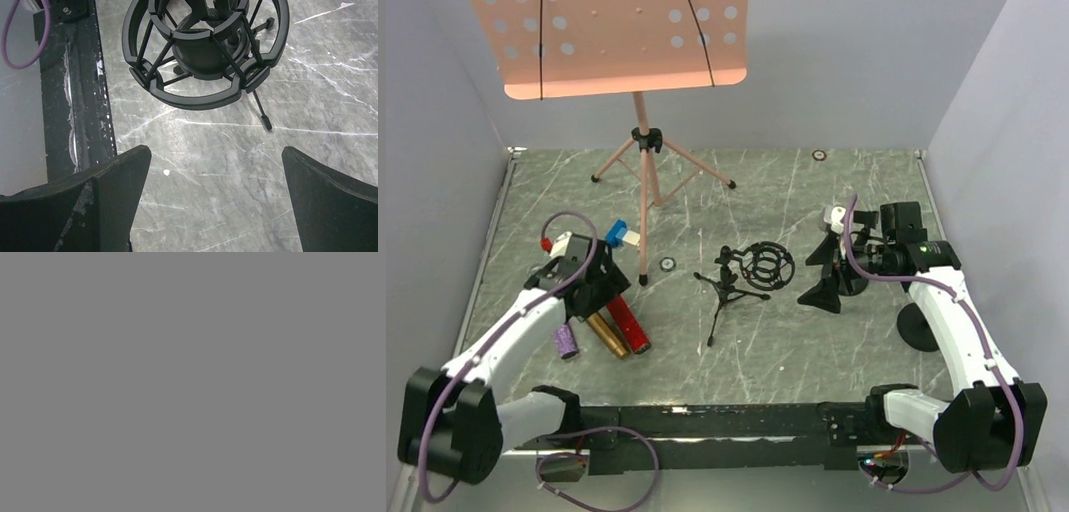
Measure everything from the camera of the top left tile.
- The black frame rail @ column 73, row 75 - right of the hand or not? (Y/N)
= N
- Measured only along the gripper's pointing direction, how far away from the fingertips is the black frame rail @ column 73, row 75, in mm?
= 244
